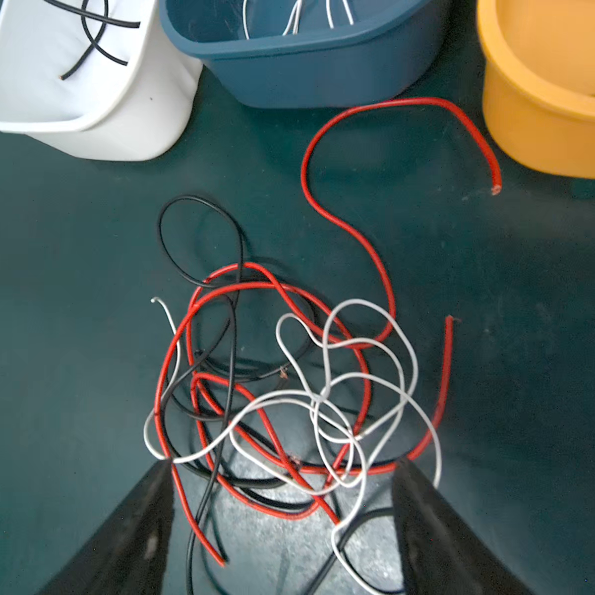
Operator: I want a half-size crop that includes the part of the yellow tray at x=565, y=50. Which half do I discard, right or left?
Robot: left
Operator: If this photo were placed immediately to the right of another photo, would the yellow tray at x=565, y=50 be closer to the join than to this photo's outer edge?
Robot: no
